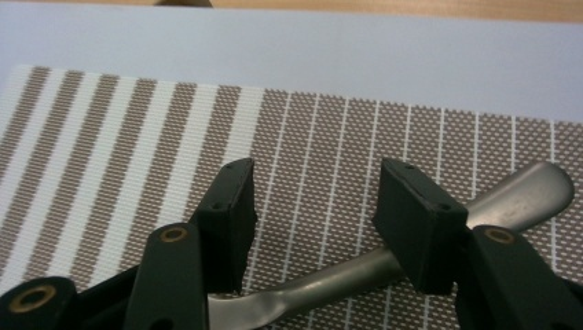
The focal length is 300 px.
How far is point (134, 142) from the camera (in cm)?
14.1
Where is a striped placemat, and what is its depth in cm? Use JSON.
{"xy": [118, 145], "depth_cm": 14.2}
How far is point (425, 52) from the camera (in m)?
0.129
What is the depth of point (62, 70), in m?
0.162
